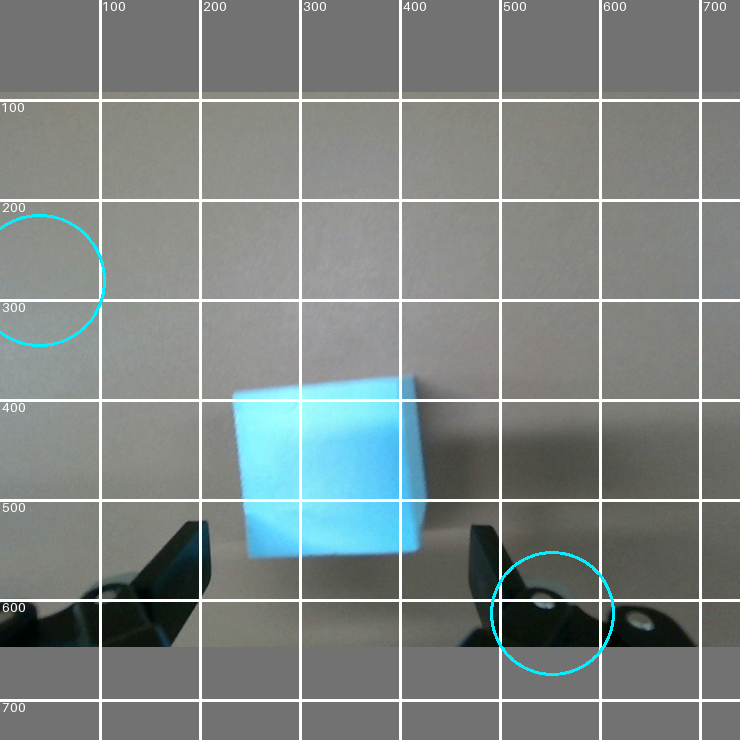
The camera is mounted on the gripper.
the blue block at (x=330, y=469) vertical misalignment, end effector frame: 2.9cm up
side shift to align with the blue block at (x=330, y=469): 0.4cm left
